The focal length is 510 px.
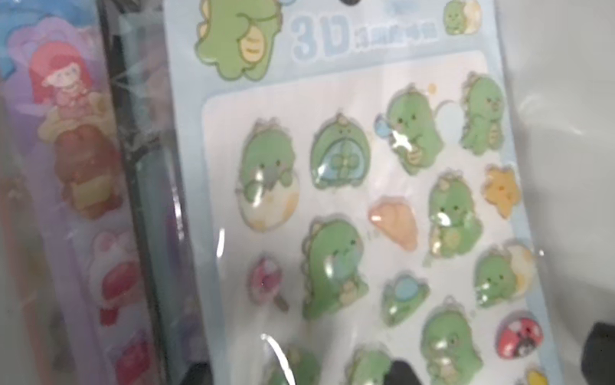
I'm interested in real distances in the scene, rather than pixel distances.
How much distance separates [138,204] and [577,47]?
0.312 feet

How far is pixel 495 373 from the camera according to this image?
12.5cm

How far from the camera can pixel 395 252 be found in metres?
0.113

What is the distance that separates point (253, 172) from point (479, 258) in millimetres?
56

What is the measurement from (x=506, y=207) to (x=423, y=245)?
0.024 meters

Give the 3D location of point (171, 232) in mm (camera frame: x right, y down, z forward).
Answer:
(-26, 7, 101)

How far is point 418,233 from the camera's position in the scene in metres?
0.114

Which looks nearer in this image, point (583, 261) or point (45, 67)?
point (45, 67)

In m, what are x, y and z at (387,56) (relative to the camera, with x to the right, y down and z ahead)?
(0.017, -0.028, 0.108)

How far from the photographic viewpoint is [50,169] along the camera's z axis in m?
0.099

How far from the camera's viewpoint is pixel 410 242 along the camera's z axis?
114 millimetres

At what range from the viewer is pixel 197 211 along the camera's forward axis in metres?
0.096

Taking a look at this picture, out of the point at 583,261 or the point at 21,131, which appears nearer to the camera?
the point at 21,131

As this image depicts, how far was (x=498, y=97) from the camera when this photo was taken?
119 mm

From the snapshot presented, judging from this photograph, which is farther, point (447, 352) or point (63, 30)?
point (447, 352)

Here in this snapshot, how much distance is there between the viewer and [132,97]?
99mm

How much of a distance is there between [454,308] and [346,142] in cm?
4.3

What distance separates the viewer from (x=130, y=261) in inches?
4.08

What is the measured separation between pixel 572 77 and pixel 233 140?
74mm

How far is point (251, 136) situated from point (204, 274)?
0.083 feet

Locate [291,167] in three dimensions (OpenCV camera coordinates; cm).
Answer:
(-0.3, -0.5, 10.3)
